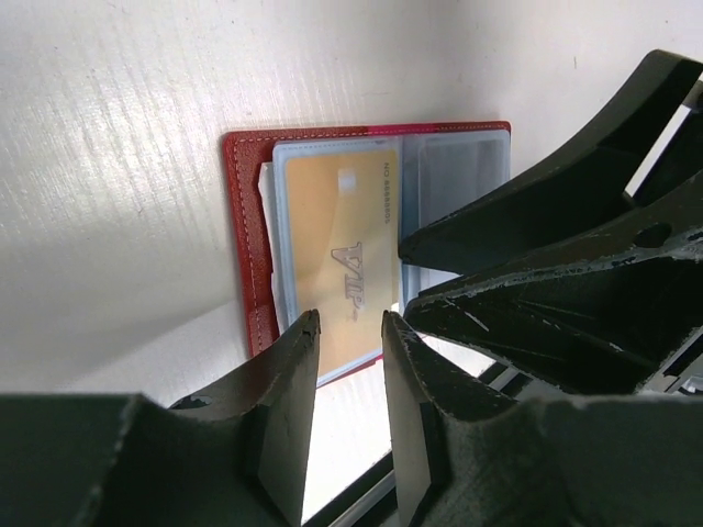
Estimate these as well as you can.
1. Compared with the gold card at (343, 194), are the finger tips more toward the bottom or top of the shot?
Bottom.
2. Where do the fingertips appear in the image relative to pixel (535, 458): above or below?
Above.
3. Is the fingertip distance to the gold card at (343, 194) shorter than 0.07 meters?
Yes.
